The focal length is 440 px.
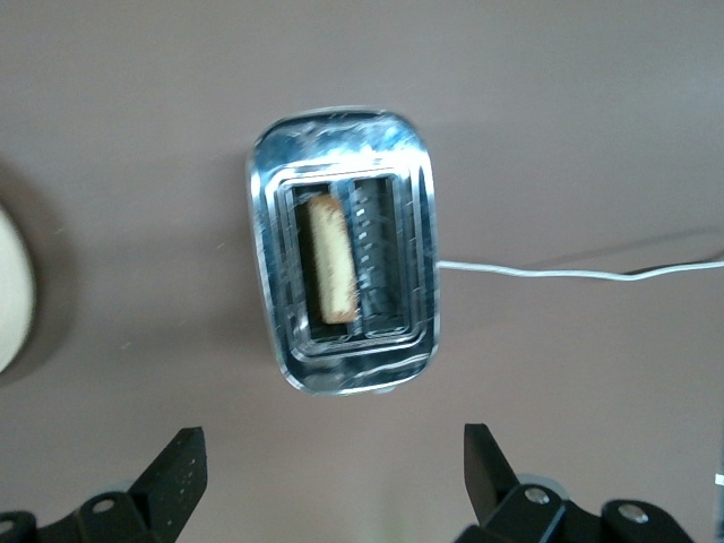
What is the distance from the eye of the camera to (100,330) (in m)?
0.53

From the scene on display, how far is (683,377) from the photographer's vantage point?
67.6cm

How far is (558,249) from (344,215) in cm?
36.5

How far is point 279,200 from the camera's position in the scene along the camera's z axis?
1.176 feet

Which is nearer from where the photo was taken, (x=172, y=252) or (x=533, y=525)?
(x=533, y=525)

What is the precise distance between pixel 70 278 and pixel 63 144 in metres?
0.15

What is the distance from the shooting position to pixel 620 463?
69.6 cm

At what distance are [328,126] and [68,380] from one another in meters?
0.47

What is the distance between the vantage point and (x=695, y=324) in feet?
2.16

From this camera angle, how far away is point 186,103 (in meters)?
0.49

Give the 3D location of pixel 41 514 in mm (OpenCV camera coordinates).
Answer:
(-427, 318, 575)

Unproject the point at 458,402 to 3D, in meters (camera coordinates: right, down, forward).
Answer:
(0.135, 0.185, 0.628)

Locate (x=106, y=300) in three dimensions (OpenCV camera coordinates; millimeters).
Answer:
(-313, 33, 527)

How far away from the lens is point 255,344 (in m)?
0.57

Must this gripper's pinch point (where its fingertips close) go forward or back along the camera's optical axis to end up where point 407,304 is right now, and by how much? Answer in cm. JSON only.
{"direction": "forward", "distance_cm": 23.6}

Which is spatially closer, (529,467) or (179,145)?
(179,145)

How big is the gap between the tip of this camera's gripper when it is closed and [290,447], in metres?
0.49

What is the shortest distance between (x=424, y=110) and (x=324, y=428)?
1.444ft

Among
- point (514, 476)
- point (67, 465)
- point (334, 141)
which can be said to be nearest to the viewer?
point (514, 476)

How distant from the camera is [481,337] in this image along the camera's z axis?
610 mm

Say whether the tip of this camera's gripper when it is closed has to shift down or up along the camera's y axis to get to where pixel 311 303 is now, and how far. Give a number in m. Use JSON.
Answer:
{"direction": "up", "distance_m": 0.033}

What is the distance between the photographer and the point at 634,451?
695 millimetres

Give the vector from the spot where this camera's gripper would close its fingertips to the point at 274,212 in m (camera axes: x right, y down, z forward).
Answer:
(-0.063, -0.110, 0.197)

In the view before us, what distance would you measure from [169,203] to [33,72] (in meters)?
0.19

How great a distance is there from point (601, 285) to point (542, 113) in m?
0.26

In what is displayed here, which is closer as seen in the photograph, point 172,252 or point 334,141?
point 334,141

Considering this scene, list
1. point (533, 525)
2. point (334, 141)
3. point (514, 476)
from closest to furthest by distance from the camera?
point (533, 525) < point (514, 476) < point (334, 141)
